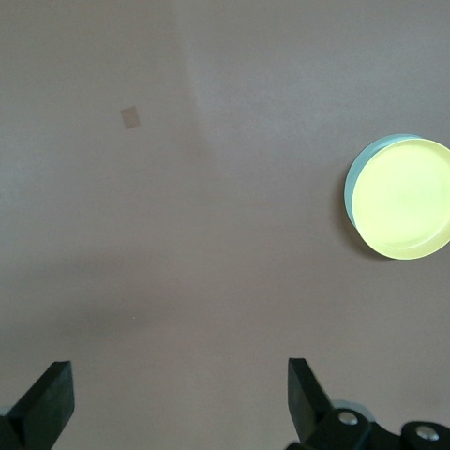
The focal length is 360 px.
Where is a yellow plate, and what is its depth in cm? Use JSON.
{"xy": [412, 187], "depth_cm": 57.7}
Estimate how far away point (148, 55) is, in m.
0.539
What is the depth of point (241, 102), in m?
0.554
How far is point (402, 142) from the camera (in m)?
0.552
